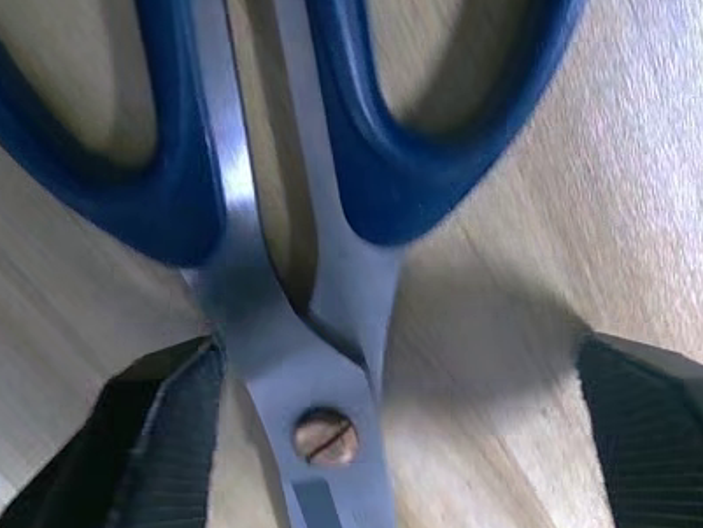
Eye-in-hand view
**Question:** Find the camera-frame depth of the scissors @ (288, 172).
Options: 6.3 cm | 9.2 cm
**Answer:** 9.2 cm

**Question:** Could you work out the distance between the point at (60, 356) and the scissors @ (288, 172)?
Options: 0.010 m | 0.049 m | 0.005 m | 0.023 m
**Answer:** 0.049 m

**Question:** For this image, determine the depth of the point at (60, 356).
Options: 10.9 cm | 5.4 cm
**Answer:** 10.9 cm

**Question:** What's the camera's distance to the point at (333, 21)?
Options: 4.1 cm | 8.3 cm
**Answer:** 8.3 cm

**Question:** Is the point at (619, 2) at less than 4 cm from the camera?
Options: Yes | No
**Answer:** No

